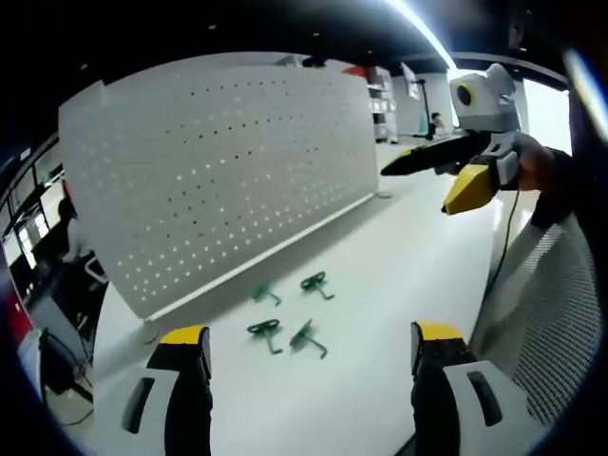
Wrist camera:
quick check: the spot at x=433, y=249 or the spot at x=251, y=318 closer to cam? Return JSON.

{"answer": "spot at x=251, y=318"}

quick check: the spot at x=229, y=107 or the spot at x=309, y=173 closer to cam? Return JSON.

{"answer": "spot at x=229, y=107"}

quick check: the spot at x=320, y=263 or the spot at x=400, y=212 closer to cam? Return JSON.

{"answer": "spot at x=320, y=263"}

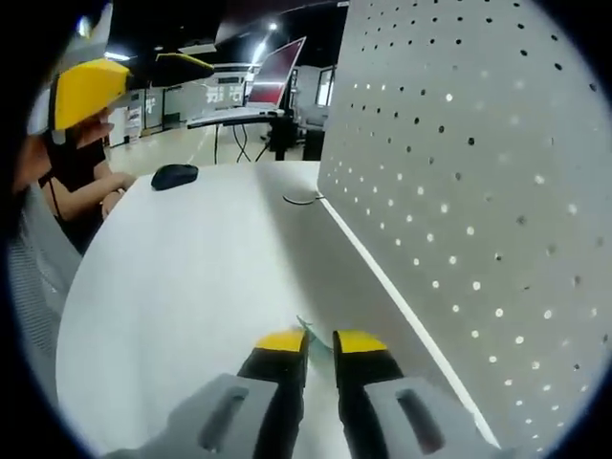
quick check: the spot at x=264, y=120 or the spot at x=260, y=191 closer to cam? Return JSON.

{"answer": "spot at x=260, y=191"}

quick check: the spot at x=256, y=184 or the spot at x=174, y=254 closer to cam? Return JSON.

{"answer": "spot at x=174, y=254"}

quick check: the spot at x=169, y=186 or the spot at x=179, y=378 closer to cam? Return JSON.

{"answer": "spot at x=179, y=378"}

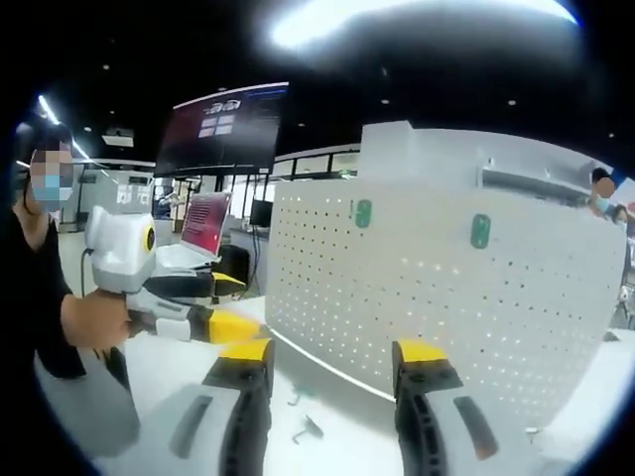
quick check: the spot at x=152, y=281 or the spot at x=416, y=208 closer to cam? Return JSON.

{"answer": "spot at x=152, y=281"}

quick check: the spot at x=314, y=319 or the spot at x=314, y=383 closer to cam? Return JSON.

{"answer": "spot at x=314, y=383"}

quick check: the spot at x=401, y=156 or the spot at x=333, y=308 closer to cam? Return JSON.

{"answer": "spot at x=333, y=308"}

